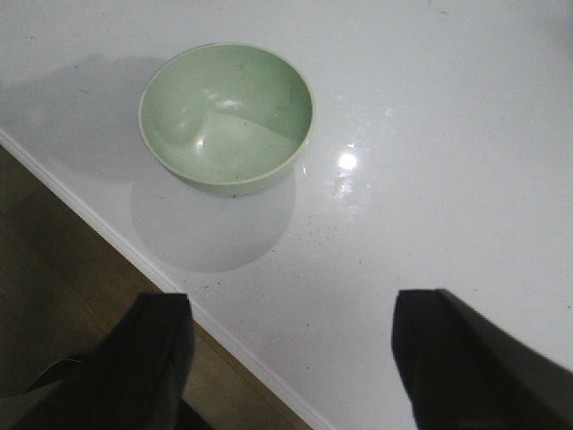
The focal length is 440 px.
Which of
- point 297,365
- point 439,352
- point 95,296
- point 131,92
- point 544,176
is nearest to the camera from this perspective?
point 439,352

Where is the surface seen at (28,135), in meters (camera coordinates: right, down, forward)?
(-0.222, -0.060, 0.388)

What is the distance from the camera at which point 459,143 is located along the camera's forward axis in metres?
0.398

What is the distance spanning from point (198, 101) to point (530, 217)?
0.292 meters

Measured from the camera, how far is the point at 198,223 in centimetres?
35.5

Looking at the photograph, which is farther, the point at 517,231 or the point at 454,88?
the point at 454,88

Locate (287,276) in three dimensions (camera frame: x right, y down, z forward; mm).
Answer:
(3, 55, 338)

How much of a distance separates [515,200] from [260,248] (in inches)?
8.57

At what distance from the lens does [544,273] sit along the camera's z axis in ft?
1.134

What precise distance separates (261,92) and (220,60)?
42 millimetres

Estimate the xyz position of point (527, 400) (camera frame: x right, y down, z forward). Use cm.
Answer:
(3.9, 3.1, 7.1)

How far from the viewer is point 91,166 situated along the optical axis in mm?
376

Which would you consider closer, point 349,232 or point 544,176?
point 349,232

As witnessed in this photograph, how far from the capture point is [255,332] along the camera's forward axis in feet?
1.046

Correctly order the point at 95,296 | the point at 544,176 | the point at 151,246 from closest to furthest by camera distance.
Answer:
the point at 151,246
the point at 544,176
the point at 95,296

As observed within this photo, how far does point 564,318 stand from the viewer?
33.0 centimetres

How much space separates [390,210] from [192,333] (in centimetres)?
27.9

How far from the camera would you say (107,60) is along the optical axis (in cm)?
42.8

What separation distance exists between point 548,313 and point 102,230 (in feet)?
1.141

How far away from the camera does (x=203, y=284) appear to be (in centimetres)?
33.3

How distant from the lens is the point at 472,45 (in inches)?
17.83

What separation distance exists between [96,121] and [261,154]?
0.154 m

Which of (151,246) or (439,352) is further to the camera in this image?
(151,246)
